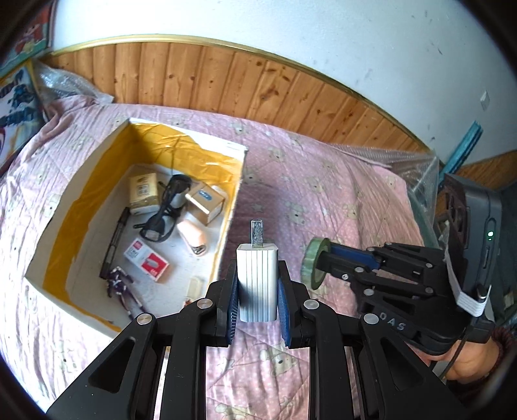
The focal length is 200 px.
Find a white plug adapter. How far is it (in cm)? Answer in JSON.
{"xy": [258, 284], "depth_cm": 10.0}
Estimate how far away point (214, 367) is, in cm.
21.8
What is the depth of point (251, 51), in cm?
40.0
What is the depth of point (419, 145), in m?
0.633
